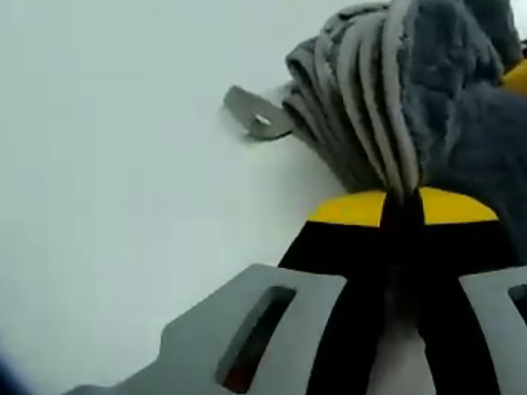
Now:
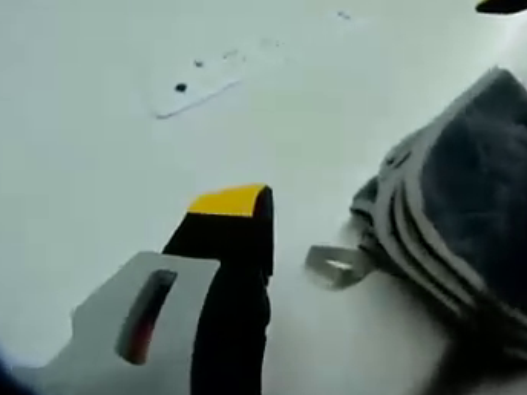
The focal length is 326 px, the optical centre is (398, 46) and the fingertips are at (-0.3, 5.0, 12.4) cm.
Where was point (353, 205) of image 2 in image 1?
[289, 56]
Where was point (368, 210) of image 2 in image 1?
[303, 61]
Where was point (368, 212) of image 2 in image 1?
[303, 63]
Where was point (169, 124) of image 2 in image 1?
out of view
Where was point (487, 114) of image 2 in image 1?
[471, 13]
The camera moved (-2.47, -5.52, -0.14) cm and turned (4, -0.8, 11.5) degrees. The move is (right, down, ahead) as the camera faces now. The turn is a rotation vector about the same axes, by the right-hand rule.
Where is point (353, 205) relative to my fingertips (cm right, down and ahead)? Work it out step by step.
In image 1: (289, 56)
Lens distortion: too large to triangulate
Depth by eye ≈ 16.8 cm
Right of the camera ≈ -2.5 cm
Down from the camera ≈ 9.1 cm
From the fingertips = (right, down, depth) − fingertips = (-2.5, 9.1, 16.8) − (-0.3, 5.0, 12.4) = (-2.2, 4.1, 4.4) cm
Would the fingertips close on that exact spot? no
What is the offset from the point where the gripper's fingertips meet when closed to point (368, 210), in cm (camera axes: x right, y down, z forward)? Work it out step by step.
In image 1: (303, 61)
Lens distortion: too large to triangulate
Depth by eye ≈ 16.0 cm
Right of the camera ≈ -1.6 cm
Down from the camera ≈ 8.9 cm
From the fingertips = (right, down, depth) − fingertips = (-1.6, 8.9, 16.0) − (-0.3, 5.0, 12.4) = (-1.3, 3.9, 3.6) cm
Would the fingertips close on that exact spot? no
